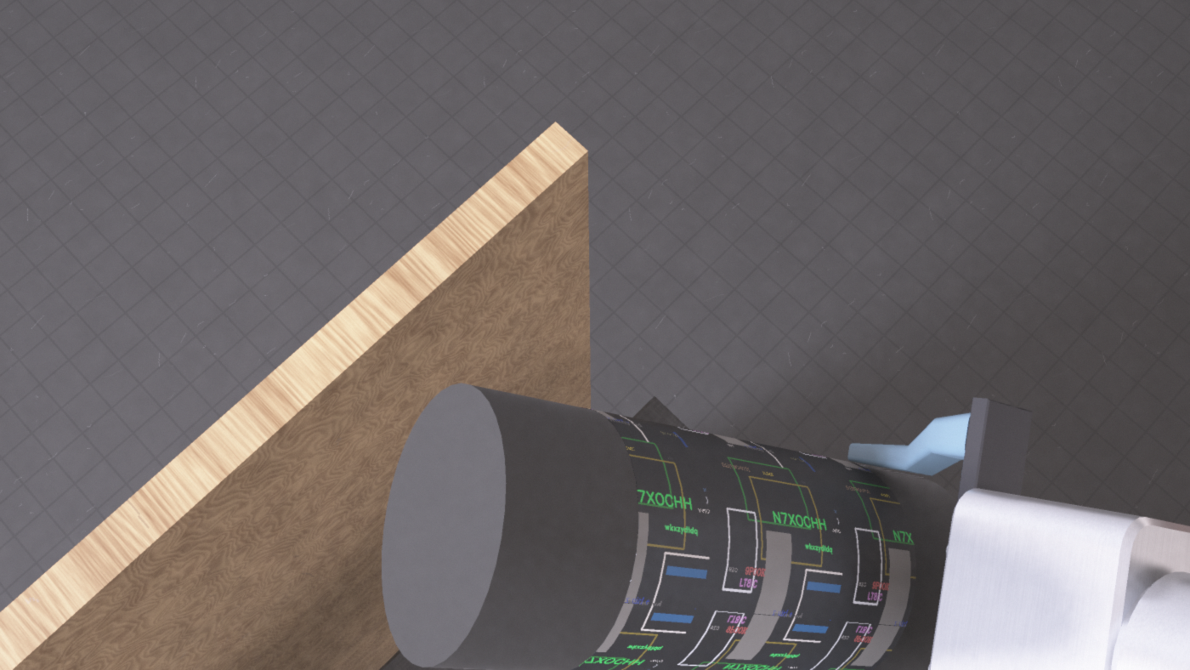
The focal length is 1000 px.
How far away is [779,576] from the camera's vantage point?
0.940 feet

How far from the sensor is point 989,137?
173.3cm

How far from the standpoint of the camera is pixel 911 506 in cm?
33.2

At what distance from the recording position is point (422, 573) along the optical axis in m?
0.272

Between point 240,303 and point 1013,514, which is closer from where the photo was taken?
point 1013,514

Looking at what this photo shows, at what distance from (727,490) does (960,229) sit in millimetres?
1528

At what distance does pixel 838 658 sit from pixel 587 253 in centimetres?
28.4

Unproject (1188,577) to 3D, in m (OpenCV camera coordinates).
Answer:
(0.145, 0.059, 0.244)

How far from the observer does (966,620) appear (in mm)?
276

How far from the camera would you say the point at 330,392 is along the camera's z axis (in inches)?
16.00

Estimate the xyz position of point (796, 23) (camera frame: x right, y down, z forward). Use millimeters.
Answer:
(363, -563, 1801)

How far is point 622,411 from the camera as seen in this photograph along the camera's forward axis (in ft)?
5.210

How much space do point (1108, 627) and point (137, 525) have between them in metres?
0.332

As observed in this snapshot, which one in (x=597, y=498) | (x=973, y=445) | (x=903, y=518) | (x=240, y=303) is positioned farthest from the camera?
(x=240, y=303)

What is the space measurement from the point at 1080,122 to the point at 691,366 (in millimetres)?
822

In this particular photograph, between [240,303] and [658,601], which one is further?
[240,303]

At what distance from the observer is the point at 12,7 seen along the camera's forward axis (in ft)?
5.932

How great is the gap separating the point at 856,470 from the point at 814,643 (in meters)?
0.063

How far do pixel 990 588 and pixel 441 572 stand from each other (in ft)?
0.488

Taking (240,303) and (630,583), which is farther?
(240,303)

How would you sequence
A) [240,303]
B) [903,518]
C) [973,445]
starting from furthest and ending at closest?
[240,303], [903,518], [973,445]

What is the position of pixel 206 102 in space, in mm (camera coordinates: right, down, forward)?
(-682, -408, 1751)

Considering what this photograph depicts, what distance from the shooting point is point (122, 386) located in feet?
5.245
